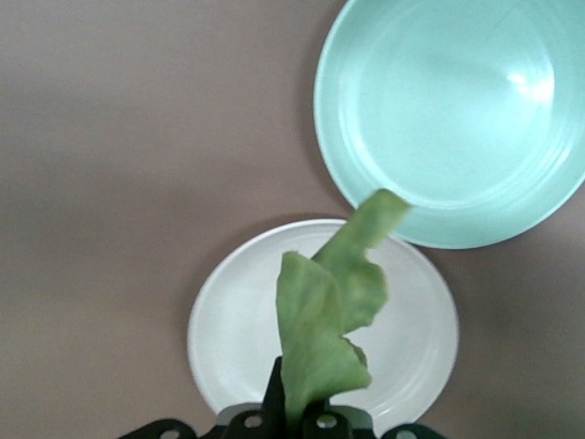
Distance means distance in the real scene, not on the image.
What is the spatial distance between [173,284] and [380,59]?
0.22 metres

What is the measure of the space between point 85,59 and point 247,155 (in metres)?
0.12

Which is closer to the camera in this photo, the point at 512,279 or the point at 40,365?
the point at 512,279

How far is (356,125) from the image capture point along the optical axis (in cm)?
31.2

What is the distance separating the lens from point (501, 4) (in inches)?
11.39

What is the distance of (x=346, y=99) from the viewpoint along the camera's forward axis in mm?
306

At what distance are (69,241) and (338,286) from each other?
271 millimetres

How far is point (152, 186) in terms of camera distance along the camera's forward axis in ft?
1.12

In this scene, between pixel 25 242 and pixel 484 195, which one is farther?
pixel 25 242

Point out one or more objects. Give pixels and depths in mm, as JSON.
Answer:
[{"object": "pale plate", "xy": [236, 332], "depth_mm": 362}, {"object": "lettuce", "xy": [330, 318], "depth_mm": 136}]

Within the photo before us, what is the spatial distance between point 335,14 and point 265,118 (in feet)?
0.27

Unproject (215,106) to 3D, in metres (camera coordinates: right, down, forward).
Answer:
(-0.051, -0.075, 0.324)

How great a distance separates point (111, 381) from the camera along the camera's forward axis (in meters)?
0.39

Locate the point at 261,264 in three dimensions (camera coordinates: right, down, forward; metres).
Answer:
(-0.022, 0.032, 0.342)

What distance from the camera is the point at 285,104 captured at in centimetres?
32.2

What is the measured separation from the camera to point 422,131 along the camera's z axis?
0.32 metres

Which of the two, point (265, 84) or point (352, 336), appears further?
point (352, 336)

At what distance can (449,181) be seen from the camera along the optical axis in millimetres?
326
